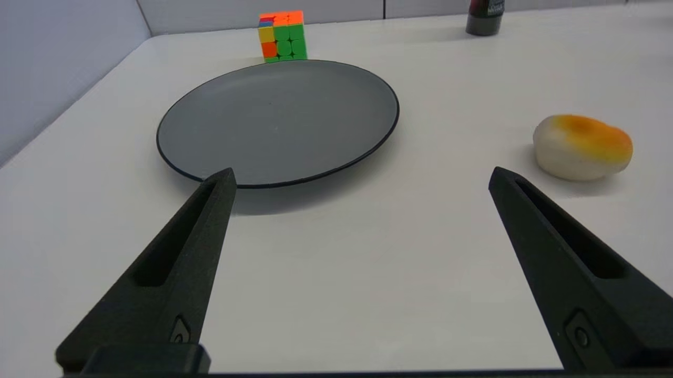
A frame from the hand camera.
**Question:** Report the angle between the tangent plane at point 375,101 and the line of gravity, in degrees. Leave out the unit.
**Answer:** 68

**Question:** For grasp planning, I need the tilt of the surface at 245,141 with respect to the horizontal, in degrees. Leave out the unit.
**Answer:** 2

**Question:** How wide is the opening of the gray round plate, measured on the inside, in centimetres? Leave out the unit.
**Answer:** 20.7

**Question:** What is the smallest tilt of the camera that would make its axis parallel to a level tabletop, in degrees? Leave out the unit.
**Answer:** 42

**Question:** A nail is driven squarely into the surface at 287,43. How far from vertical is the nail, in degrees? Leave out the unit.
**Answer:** 89

